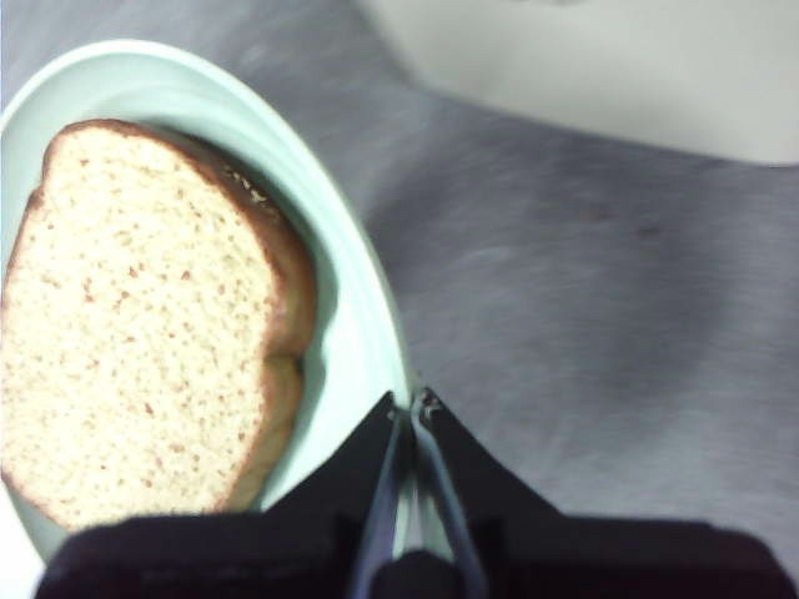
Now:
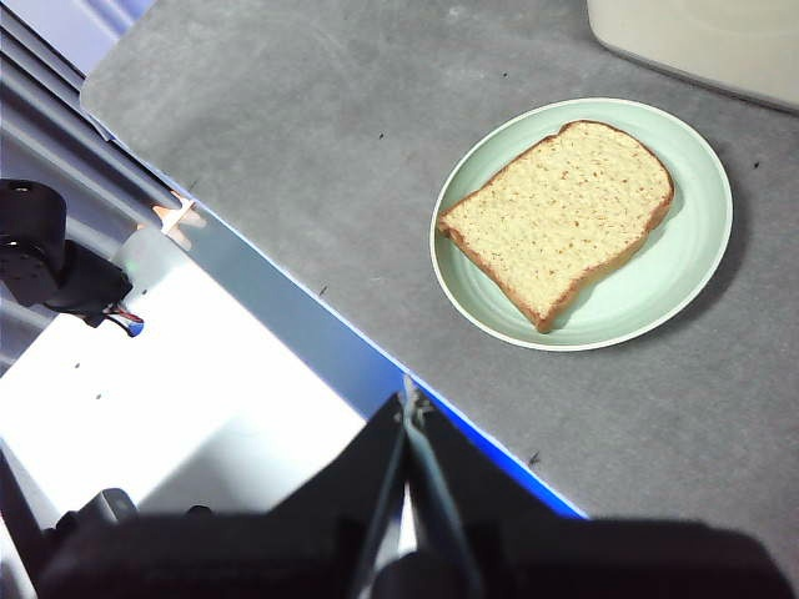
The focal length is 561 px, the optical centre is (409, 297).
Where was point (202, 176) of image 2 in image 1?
hidden
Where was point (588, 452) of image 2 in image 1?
out of view
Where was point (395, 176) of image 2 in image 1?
hidden
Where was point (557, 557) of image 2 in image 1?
on the gripper
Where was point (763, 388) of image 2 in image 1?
hidden
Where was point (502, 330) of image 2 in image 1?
hidden
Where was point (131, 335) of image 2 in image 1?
out of view
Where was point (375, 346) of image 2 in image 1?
hidden
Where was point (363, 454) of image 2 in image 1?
on the gripper
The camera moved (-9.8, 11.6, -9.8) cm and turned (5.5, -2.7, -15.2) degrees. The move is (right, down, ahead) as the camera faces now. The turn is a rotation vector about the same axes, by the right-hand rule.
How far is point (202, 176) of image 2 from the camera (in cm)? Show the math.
Same point in image 1: hidden, so can't triangulate
Estimated depth ≈ 57.4 cm
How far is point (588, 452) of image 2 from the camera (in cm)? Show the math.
Same point in image 1: out of view, so can't triangulate
Estimated depth ≈ 34.4 cm
